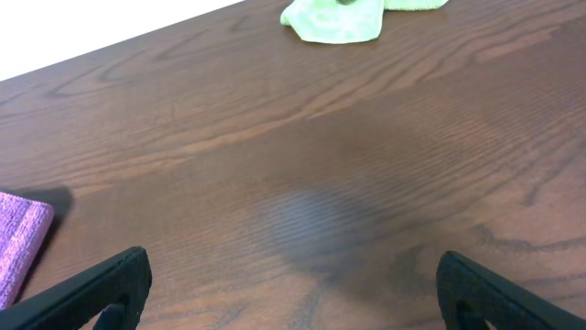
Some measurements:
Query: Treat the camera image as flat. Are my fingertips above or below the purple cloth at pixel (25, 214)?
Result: The fingertips appear below the purple cloth at pixel (25, 214) in the camera image.
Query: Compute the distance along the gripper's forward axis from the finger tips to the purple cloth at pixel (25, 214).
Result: Estimated 7.6 in.
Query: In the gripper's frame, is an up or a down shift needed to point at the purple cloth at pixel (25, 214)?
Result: Move down.
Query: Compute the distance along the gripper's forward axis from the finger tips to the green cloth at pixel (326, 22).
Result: Estimated 16.5 in.
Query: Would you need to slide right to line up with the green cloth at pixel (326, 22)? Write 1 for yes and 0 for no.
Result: 1
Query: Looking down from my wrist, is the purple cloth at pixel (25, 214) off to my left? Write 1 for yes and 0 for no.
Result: 1
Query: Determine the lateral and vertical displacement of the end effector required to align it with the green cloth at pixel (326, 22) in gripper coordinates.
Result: Move 2.0 in right and 3.1 in up.
